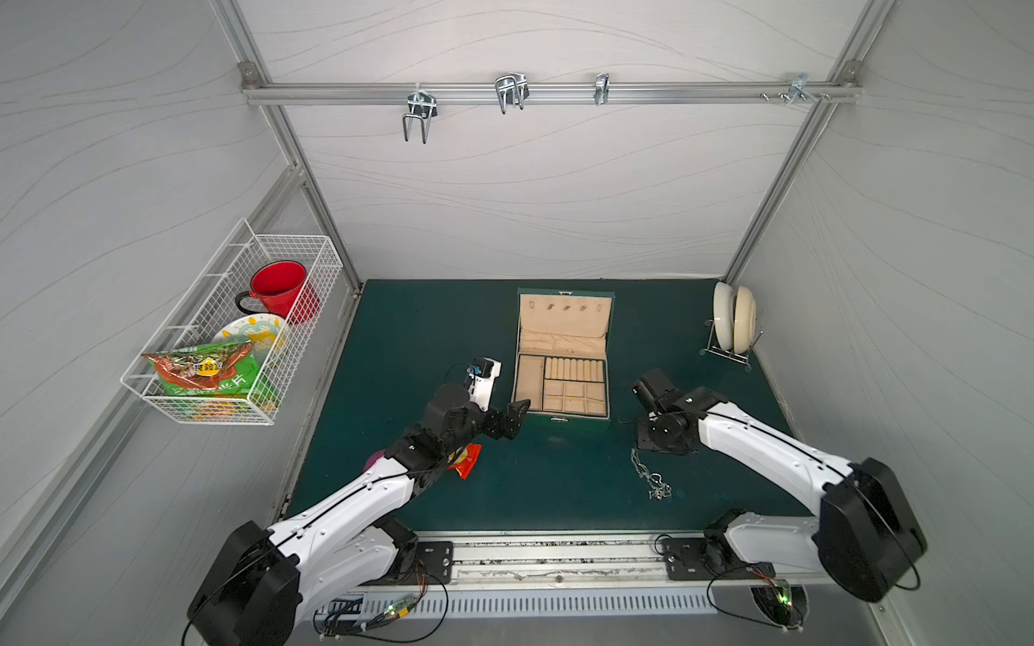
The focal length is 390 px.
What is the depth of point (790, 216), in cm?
100.3
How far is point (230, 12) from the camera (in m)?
0.711
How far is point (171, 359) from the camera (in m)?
0.530
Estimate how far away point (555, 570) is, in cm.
74.3
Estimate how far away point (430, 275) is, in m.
1.247
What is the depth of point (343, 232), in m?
1.119
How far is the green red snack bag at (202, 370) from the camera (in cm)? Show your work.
Endpoints: (200, 344), (204, 395)
Actual size ≈ 7.2 cm
Size in pixels = √((204 - 200)² + (395 - 344)²) = 51 px
Depth = focal length × actual size / size in pixels = 390 × 7.2 / 51 = 55.1 cm
